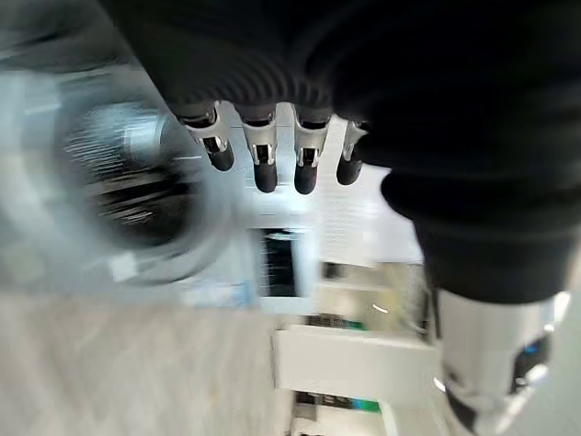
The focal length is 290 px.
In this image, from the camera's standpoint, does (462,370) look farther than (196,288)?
No

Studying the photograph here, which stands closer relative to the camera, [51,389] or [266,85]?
[266,85]

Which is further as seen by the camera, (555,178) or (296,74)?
(296,74)

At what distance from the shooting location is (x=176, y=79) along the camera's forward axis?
143mm

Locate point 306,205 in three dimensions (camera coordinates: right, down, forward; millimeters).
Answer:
(30, -22, 530)

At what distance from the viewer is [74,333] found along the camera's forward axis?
87.9 cm

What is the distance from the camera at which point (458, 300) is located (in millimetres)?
78

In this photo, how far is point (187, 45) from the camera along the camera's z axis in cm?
12.0

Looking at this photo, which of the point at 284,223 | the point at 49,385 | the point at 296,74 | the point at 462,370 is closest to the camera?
the point at 462,370

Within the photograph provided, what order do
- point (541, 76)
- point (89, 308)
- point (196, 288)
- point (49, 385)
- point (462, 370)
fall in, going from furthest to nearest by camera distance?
point (89, 308) → point (49, 385) → point (196, 288) → point (462, 370) → point (541, 76)

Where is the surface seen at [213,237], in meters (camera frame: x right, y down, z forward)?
(-0.157, 0.041, 0.589)

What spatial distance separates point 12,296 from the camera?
2.339 ft

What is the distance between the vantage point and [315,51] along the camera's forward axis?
0.10 meters

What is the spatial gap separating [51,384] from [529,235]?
114.3cm

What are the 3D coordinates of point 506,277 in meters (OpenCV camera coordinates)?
(0.042, 0.012, 0.054)

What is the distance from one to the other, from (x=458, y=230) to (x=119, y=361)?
4.301 ft

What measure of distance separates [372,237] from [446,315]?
603 millimetres

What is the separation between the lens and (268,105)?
0.17 m

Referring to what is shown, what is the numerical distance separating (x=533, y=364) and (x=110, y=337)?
125.1 cm

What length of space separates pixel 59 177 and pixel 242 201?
388 millimetres

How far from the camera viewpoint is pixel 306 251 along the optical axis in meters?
0.56

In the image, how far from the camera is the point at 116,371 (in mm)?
1039

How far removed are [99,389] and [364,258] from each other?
1.00m
